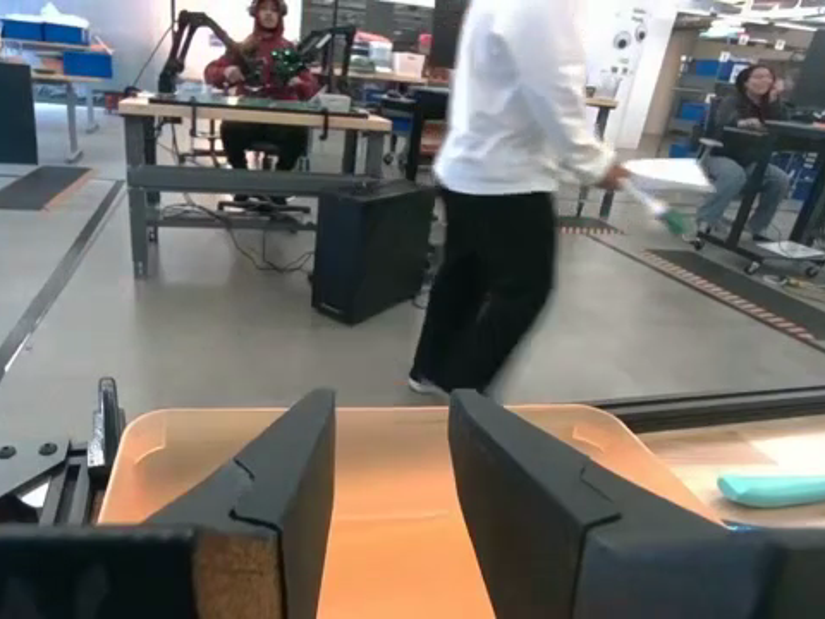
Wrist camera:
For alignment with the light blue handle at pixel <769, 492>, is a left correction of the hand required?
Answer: no
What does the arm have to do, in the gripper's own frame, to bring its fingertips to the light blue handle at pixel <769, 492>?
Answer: 25.1 centimetres to the right; 16.3 centimetres down; 18.6 centimetres forward
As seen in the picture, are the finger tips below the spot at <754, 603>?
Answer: no
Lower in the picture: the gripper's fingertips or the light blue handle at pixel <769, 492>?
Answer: the light blue handle at pixel <769, 492>
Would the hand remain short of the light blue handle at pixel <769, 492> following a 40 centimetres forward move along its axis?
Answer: no
